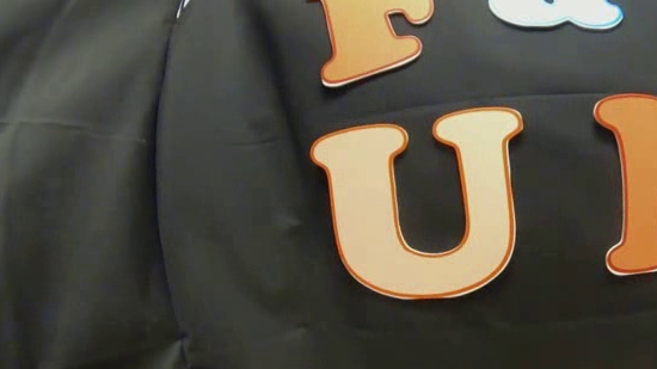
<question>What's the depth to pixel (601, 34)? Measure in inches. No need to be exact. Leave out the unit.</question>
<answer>19</answer>
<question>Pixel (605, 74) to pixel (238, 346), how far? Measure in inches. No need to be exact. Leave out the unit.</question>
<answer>32</answer>
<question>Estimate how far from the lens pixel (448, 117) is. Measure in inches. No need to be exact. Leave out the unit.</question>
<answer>23</answer>
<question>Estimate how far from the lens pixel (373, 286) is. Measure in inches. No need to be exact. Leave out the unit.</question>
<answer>23</answer>
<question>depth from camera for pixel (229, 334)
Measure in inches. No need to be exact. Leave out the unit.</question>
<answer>23</answer>
